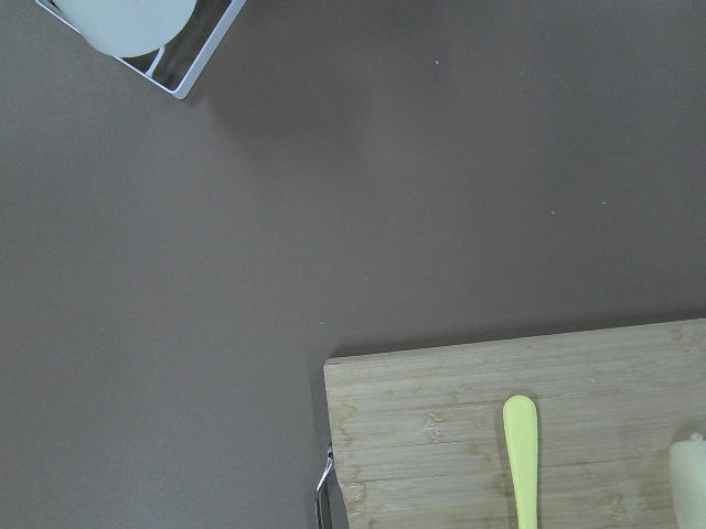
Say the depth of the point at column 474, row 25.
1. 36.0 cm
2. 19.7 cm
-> 1. 36.0 cm
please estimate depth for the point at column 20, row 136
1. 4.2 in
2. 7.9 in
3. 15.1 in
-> 3. 15.1 in
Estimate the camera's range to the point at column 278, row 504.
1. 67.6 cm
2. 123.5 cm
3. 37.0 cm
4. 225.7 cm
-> 3. 37.0 cm
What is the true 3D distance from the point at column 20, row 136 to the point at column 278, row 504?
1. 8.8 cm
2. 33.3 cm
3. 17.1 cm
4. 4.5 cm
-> 2. 33.3 cm
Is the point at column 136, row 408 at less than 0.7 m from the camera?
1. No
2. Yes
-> 2. Yes
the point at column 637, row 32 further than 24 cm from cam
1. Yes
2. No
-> 1. Yes
